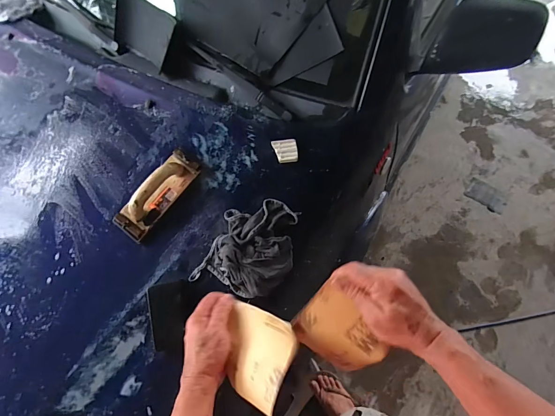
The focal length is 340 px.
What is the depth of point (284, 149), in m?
0.770
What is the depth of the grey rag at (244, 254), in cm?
73.2
